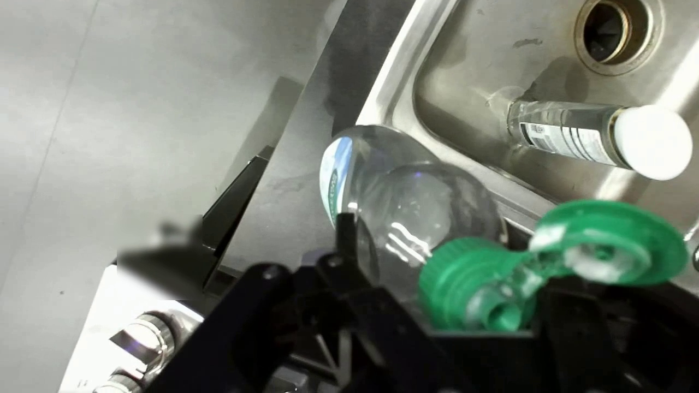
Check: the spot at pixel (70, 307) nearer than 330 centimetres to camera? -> Yes
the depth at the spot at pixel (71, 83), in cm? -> 117.6 centimetres
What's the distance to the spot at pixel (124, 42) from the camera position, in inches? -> 45.8 inches
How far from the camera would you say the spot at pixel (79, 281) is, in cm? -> 132.9 centimetres
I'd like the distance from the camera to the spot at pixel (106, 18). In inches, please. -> 44.9 inches
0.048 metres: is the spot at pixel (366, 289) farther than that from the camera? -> Yes
